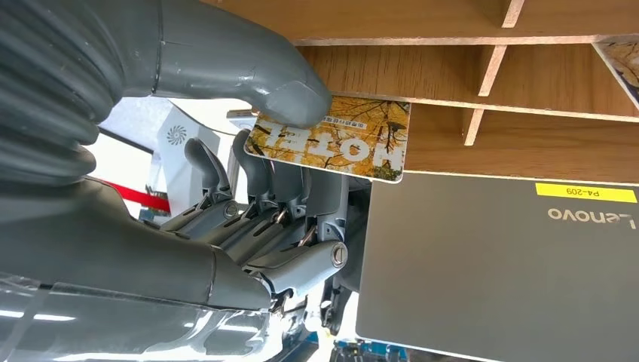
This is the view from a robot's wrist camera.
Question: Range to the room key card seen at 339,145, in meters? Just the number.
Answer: 0.119

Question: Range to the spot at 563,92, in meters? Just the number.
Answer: 0.123

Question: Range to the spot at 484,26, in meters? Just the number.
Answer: 0.106

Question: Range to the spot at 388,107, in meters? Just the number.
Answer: 0.130

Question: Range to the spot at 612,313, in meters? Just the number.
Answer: 0.245

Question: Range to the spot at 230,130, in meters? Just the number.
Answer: 0.577

